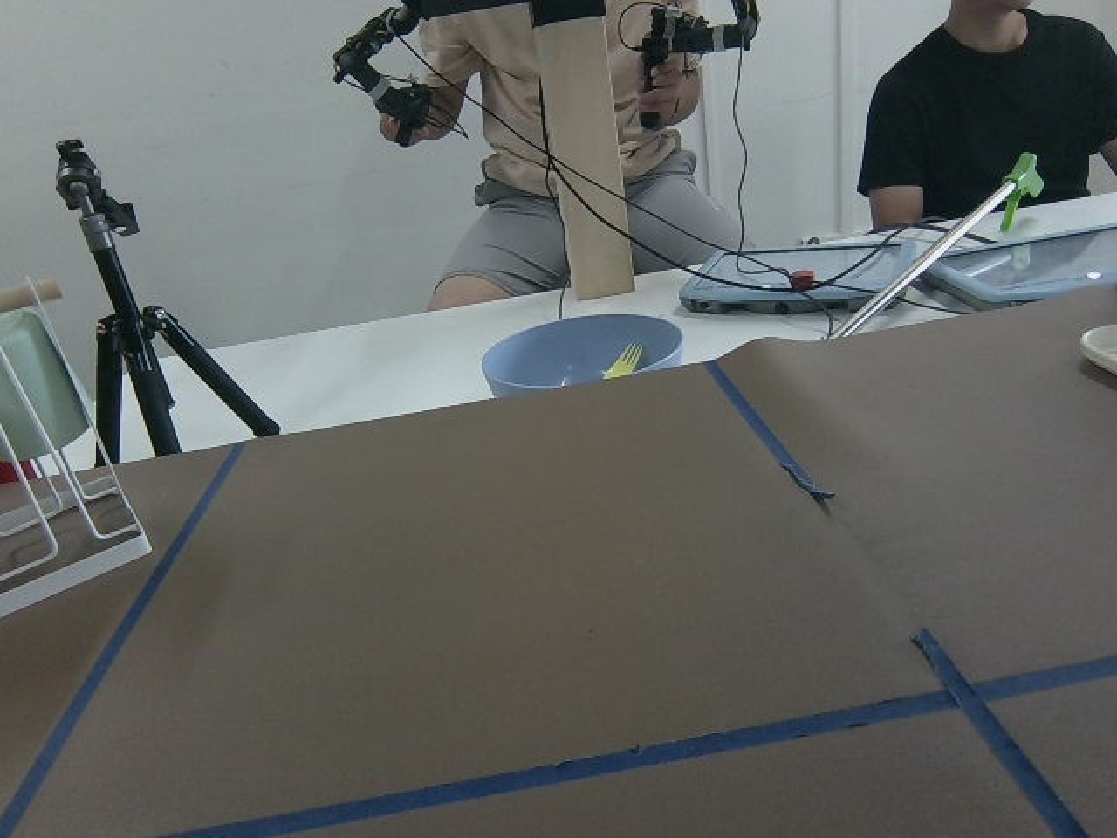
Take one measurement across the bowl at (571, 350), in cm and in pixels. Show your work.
Physical span: about 19.7 cm
Opposite edges: (482, 368), (679, 331)
Apparent span = sqrt((679 - 482)^2 + (368 - 331)^2) = 200 px
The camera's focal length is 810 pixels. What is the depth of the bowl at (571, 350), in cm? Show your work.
Distance from the camera = focal length * physical span / apparent span = 810 * 19.7 / 200 = 79.8 cm
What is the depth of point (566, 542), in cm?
47.0
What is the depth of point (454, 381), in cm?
102.5
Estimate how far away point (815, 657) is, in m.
0.359
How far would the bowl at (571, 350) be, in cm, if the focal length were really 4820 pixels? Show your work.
Distance from the camera = focal length * physical span / apparent span = 4820 * 19.7 / 200 = 474.8 cm
